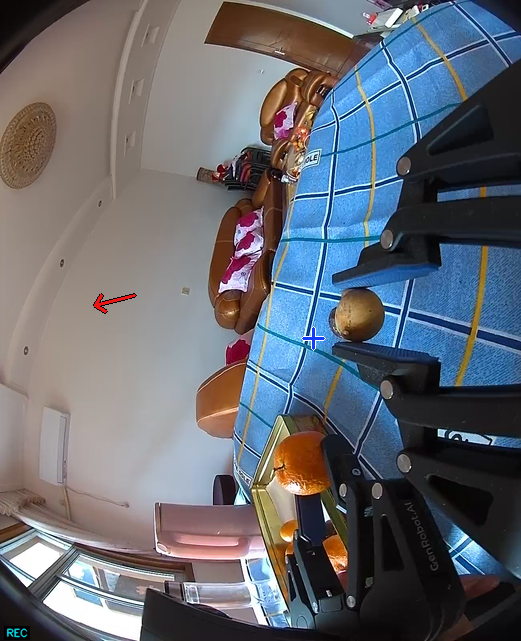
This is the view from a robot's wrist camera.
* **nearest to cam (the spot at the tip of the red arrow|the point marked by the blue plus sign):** point marked by the blue plus sign
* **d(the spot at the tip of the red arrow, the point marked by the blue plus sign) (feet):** 9.7
